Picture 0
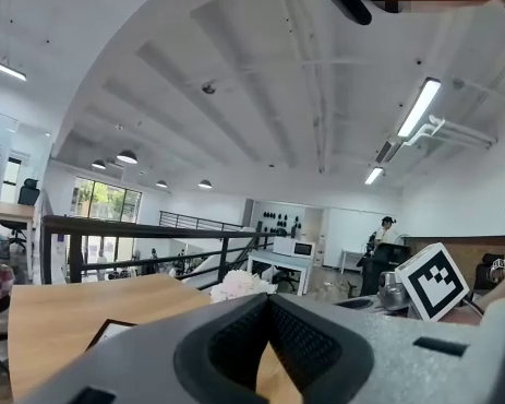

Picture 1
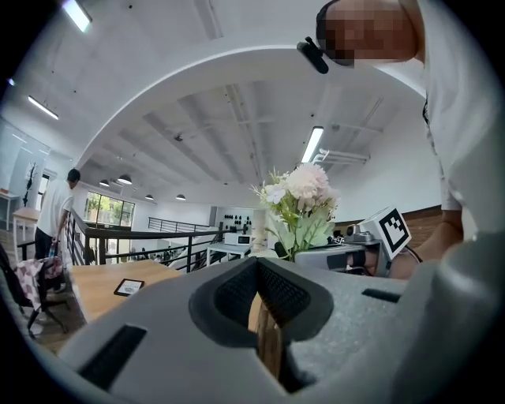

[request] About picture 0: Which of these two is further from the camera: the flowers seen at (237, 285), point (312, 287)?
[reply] point (312, 287)
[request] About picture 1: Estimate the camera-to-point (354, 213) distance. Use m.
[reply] around 3.03 metres
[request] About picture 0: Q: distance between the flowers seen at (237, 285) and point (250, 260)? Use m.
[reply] around 1.77 metres
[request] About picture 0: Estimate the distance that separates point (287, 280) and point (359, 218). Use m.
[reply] around 3.64 metres
